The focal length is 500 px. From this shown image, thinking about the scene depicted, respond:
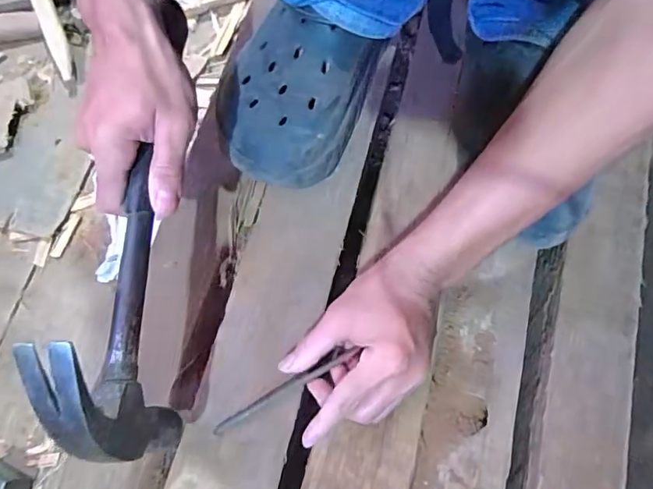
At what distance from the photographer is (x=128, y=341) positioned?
29.5cm

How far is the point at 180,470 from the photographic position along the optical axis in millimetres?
352

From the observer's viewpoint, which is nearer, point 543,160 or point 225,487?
point 543,160

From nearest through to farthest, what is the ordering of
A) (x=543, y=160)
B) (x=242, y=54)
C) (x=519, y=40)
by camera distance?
(x=543, y=160)
(x=519, y=40)
(x=242, y=54)

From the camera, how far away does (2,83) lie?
23.57 inches

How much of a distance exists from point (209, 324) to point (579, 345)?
11.35 inches

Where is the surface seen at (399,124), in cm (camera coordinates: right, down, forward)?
(6.6, -10.8, 45.3)

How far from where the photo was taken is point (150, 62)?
312 millimetres

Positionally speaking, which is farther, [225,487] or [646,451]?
[646,451]

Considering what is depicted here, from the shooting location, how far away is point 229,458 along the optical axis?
1.168 ft

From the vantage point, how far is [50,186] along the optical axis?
55.4cm

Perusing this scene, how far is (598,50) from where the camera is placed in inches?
9.94

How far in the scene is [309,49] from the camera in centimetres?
39.8

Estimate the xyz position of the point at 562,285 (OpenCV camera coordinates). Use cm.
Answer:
(19.5, 3.4, 40.9)

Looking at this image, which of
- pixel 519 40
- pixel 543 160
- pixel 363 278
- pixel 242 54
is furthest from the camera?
pixel 242 54

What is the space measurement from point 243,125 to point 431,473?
0.295 metres

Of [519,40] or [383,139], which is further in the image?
[383,139]

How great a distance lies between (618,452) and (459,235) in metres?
0.211

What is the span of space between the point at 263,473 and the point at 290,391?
0.193 feet

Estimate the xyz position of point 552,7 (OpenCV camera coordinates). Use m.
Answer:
(0.162, -0.170, 0.357)

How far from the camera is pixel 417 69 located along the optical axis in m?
0.477

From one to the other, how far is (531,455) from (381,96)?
0.328m

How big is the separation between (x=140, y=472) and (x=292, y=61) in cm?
32.4
